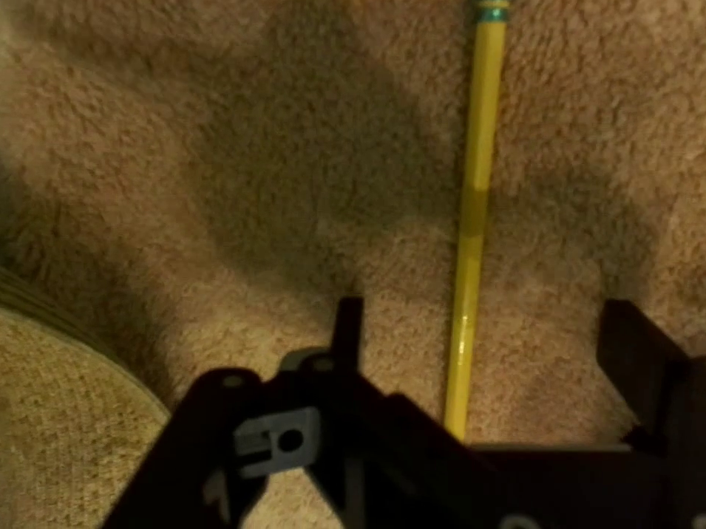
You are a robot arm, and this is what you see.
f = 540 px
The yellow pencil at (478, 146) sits 137 mm from the camera.
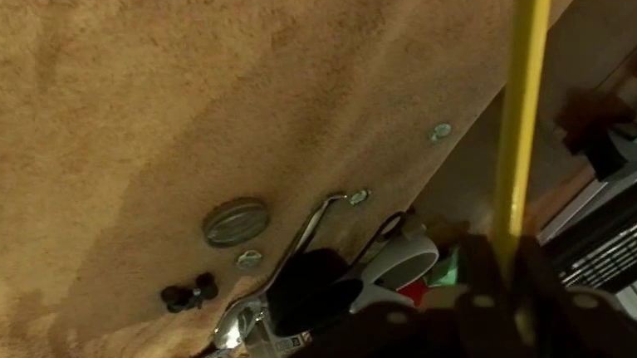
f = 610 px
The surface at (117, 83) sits 270 mm from the camera.
